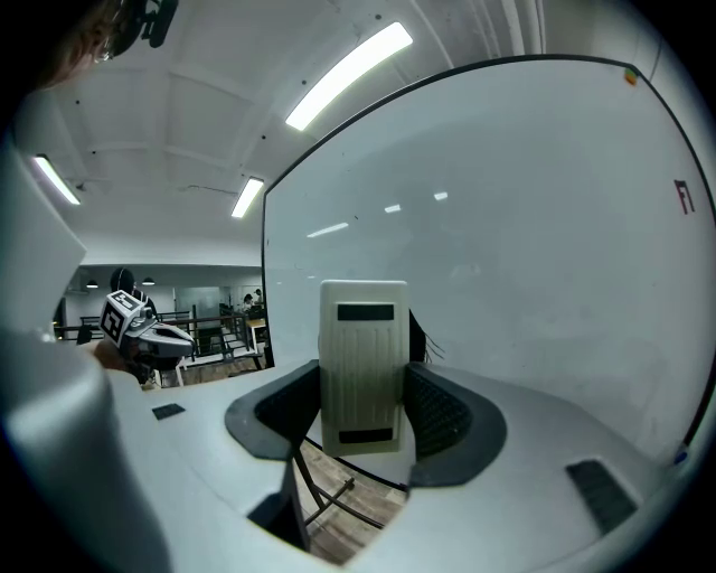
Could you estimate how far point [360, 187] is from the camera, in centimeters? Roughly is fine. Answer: About 31 cm
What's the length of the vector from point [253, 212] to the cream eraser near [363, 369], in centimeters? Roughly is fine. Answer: About 524 cm
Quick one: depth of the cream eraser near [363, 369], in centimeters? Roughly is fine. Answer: About 9 cm
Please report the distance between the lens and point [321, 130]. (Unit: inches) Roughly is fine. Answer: About 79 in
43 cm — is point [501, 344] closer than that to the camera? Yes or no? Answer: Yes
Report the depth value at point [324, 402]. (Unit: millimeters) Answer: About 83 mm
